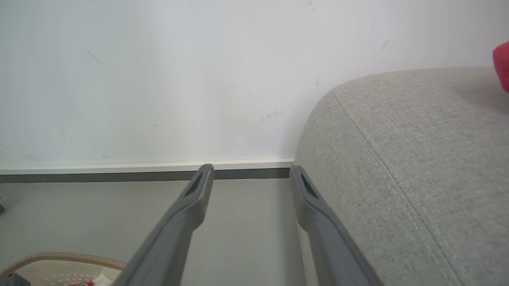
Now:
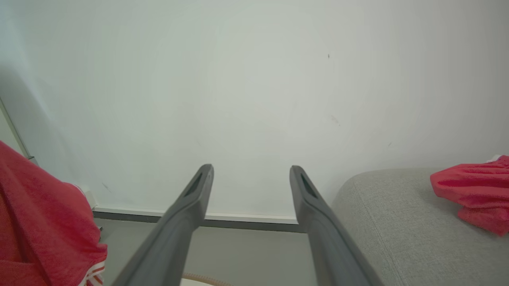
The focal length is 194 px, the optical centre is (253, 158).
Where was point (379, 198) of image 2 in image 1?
[383, 108]
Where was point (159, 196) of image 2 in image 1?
[69, 146]
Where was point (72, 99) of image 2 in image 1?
out of view
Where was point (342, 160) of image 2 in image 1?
[316, 73]
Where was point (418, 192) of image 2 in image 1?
[456, 92]
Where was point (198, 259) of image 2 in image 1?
[130, 223]
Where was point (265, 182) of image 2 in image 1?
[209, 114]
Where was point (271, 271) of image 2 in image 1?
[224, 229]
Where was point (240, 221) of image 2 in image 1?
[185, 170]
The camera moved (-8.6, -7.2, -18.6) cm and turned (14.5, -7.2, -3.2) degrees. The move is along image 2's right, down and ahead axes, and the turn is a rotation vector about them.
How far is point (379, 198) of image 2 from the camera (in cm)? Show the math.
In image 1: (383, 108)
Lens distortion: small
Corrected for the turn = (383, 108) rotated by (-14.5, 7.2, 3.2) degrees = (419, 164)
Disparity in x = 419 − 379 = 40 px
Pixels from centre = 419 − 253 = 166 px
Depth = (focal length × move right − pixels from centre × move ahead) ÷ disparity = (194 × (-8.6) − 166 × (-18.6)) ÷ 40 = (-1668.4 − (-3087.6)) ÷ 40 = 1419.2 ÷ 40 = 35.5 cm
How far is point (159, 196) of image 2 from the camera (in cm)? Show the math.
In image 1: (69, 146)
Lens distortion: too large to triangulate
Estimated depth ≈ 80.1 cm
